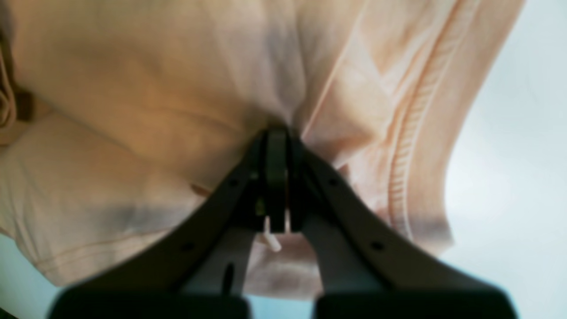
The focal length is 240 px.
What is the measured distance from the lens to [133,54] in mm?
87

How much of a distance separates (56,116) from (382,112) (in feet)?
0.46

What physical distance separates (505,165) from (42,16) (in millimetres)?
189

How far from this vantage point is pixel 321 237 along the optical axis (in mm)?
78

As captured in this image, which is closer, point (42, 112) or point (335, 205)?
point (335, 205)

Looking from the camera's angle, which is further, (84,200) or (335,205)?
(84,200)

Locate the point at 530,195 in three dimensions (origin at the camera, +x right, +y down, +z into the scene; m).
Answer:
(0.115, 0.017, 0.111)

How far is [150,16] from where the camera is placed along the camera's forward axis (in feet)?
0.27

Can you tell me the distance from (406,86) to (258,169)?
6.4 centimetres

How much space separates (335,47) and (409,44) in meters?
0.03

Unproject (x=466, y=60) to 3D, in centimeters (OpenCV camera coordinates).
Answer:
(6.5, -3.5, 8.6)

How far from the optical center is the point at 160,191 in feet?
0.38

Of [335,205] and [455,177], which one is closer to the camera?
[335,205]

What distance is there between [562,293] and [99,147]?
26.7 centimetres

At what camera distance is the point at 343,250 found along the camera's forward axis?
0.06 m

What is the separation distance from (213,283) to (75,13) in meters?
0.10

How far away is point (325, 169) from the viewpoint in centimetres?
8.7

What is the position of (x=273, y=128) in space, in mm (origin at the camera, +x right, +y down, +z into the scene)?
(-5, -13, 101)

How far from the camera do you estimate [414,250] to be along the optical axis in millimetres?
56

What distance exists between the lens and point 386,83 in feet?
0.30

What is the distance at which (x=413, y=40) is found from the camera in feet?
0.28
